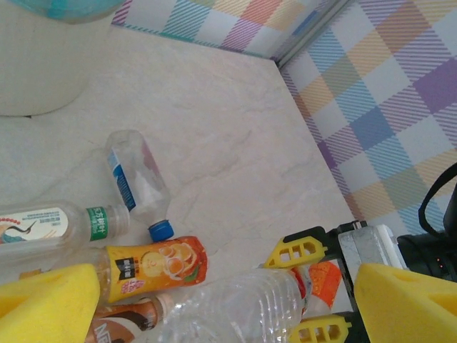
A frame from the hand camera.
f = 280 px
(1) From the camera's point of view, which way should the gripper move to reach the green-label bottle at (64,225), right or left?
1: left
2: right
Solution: 1
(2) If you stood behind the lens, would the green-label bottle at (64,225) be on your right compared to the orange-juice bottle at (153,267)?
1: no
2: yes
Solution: 1
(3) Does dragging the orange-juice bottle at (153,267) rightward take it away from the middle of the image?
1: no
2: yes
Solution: 1
